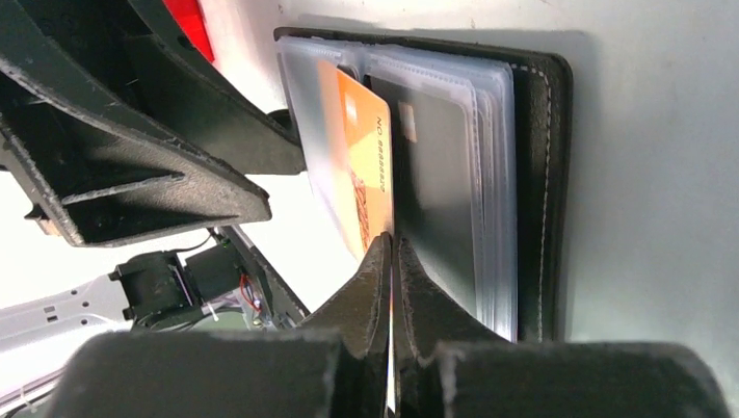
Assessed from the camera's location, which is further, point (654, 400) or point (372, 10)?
point (372, 10)

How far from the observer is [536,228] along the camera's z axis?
10.6cm

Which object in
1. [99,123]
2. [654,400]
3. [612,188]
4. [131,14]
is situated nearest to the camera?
[654,400]

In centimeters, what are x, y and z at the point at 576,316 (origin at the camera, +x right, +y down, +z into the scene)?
(5.4, 2.8, 11.5)

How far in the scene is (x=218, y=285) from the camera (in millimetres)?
564

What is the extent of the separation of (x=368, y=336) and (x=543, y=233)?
0.056 m

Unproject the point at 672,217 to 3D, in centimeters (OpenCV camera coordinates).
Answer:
(5.8, 0.2, 8.2)

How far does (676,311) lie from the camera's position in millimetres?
89

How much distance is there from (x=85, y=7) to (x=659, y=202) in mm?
222

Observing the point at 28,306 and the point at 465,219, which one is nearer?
the point at 465,219

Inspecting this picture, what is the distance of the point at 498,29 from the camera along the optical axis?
0.101 metres

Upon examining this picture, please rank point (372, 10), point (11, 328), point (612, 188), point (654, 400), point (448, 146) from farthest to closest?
point (11, 328)
point (372, 10)
point (448, 146)
point (612, 188)
point (654, 400)

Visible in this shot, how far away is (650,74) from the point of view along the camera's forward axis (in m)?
0.075

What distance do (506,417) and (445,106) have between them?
3.54 inches

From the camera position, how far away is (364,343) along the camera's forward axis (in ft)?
0.224

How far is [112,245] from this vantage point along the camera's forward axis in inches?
7.47

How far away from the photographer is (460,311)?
0.278 feet

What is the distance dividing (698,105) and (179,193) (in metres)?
0.173

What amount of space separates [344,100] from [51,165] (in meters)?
0.117

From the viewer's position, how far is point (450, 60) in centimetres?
10.9

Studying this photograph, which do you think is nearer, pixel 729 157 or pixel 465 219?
pixel 729 157

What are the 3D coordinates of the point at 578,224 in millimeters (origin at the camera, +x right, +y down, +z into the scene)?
(49, 4, 102)

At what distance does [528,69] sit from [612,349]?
74mm
